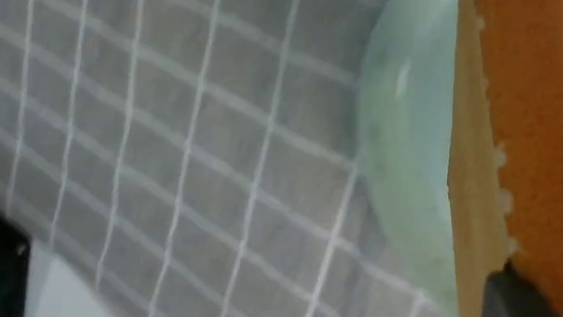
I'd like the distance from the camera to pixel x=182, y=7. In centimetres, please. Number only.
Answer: 38.1
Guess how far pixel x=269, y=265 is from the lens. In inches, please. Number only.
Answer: 14.9
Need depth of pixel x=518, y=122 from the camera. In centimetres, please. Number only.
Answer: 11.3
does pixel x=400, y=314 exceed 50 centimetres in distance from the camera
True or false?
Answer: false
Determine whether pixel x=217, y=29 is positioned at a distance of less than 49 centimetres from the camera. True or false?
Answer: true
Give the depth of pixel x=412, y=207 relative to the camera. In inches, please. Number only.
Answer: 12.2
